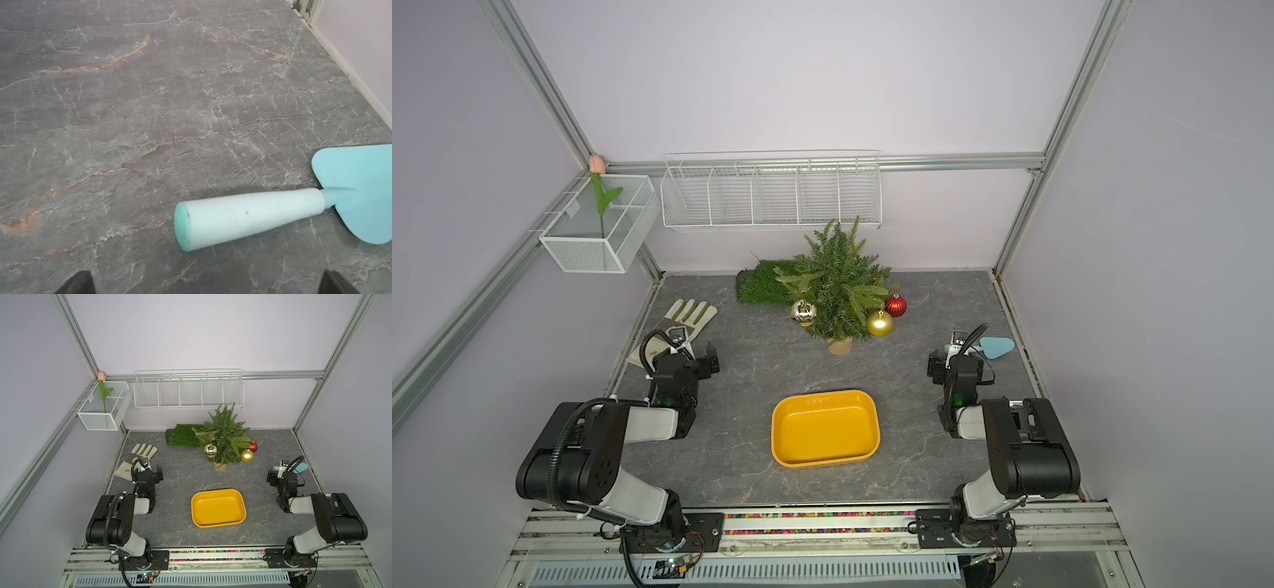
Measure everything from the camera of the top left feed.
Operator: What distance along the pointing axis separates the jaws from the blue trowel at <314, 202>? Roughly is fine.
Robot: About 8 cm, forward only.
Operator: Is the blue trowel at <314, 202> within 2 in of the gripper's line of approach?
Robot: No.
